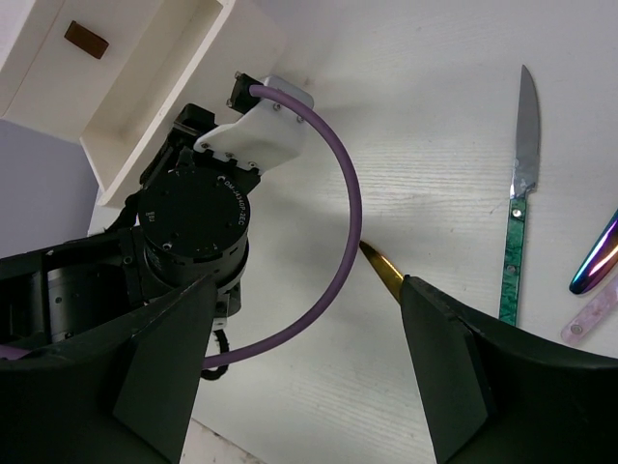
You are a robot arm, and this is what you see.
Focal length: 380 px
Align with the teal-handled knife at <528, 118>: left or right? right
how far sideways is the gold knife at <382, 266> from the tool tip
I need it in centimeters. right by 7.4 centimeters
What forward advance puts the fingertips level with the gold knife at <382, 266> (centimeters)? around 13.4 centimeters
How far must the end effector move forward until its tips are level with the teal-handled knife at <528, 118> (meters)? around 0.199 meters
